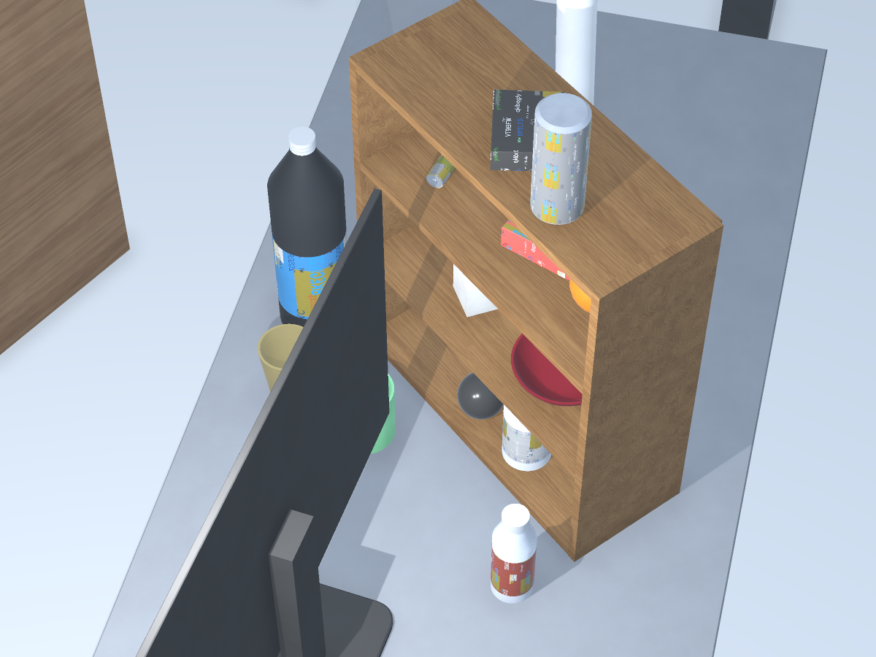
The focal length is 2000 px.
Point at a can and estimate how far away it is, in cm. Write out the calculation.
Location: (560, 158)
Edge pixels: (532, 156), (588, 161)
Span in the image = √((588 − 532)² + (161 − 156)²) = 56 px
Real span ≈ 5.2 cm
Depth = focal length × real span / span in the image = 2000 × 5.2 / 56 = 185.7 cm
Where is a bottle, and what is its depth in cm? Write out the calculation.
Location: (513, 555)
Edge pixels: (491, 552), (535, 554)
Span in the image = √((535 − 491)² + (554 − 552)²) = 44 px
Real span ≈ 4.7 cm
Depth = focal length × real span / span in the image = 2000 × 4.7 / 44 = 213.6 cm
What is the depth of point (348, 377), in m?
2.046
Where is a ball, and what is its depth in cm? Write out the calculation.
Location: (477, 398)
Edge pixels: (460, 383), (492, 415)
Span in the image = √((492 − 460)² + (415 − 383)²) = 45 px
Real span ≈ 5.3 cm
Depth = focal length × real span / span in the image = 2000 × 5.3 / 45 = 235.6 cm
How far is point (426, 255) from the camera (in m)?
2.318
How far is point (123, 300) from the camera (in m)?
3.569
